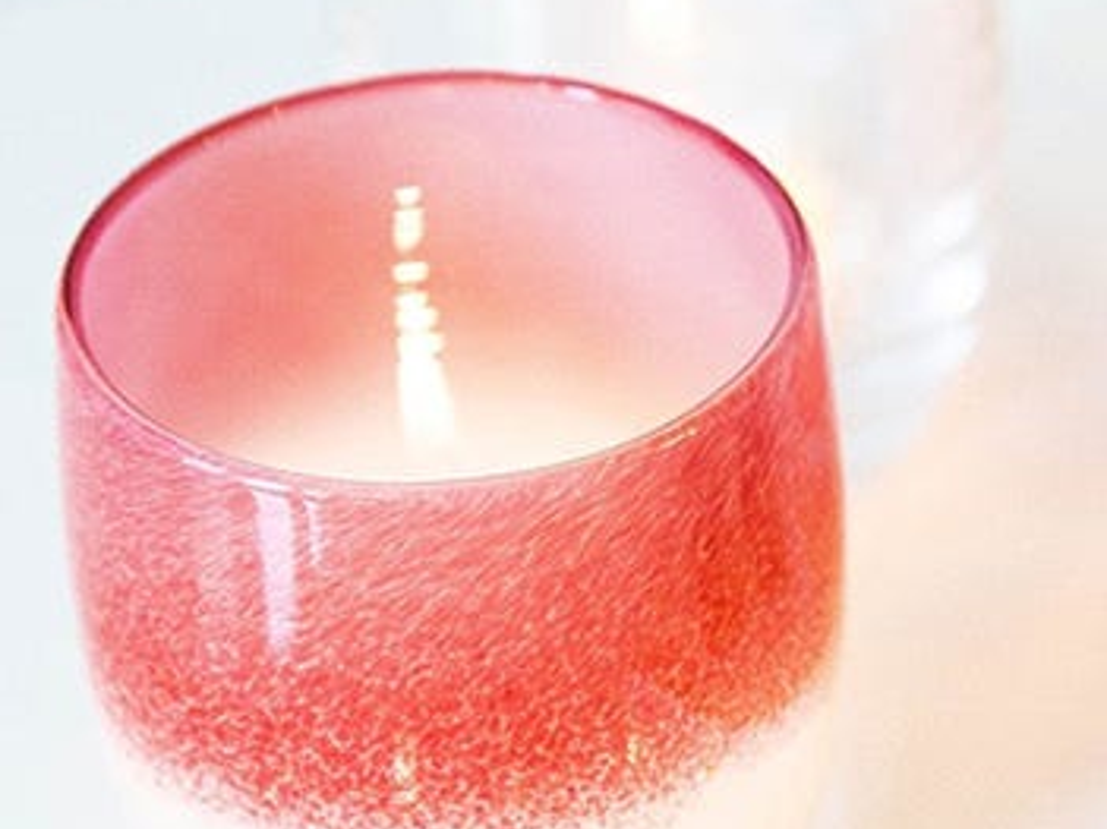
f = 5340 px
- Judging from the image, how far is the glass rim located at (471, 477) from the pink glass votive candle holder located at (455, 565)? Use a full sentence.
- The glass rim located at (471, 477) and the pink glass votive candle holder located at (455, 565) are 0.021 metres apart.
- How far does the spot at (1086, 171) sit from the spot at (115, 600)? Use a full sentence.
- The distance separating the spot at (115, 600) and the spot at (1086, 171) is roughly 0.218 metres.
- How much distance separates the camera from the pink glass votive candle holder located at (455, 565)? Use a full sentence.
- Seen from the camera, the pink glass votive candle holder located at (455, 565) lies at a depth of 0.484 metres.
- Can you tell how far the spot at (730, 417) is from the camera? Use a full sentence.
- From the lens, the spot at (730, 417) is about 0.494 metres away.
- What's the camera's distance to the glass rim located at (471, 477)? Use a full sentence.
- Along the camera's viewing axis, the glass rim located at (471, 477) is 0.504 metres out.
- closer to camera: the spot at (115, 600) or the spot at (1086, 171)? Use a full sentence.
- Depth-wise, of the spot at (115, 600) and the spot at (1086, 171), the nearer is the spot at (115, 600).
